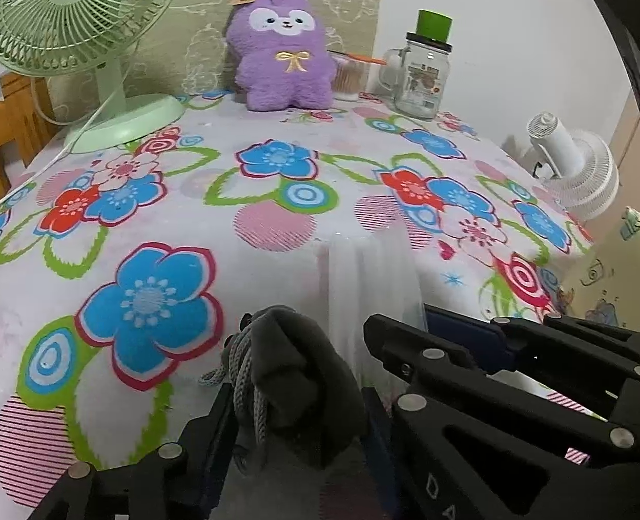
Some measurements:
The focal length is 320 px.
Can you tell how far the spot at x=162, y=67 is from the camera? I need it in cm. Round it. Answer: 39 cm
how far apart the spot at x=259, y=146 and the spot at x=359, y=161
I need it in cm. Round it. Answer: 10 cm
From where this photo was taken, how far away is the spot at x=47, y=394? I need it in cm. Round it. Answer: 10 cm
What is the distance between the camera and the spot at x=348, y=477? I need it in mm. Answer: 103 mm
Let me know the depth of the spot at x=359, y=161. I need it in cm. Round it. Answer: 30 cm
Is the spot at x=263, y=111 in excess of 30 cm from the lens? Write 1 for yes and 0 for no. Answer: 1
